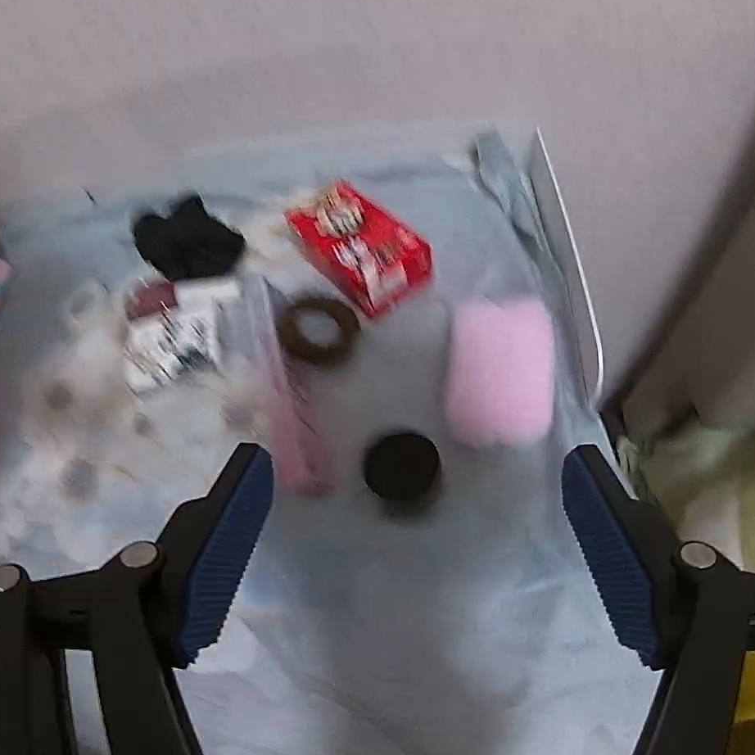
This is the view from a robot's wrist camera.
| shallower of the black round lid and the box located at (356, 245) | The black round lid. |
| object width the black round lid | 31 mm. |
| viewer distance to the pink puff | 222 mm. |
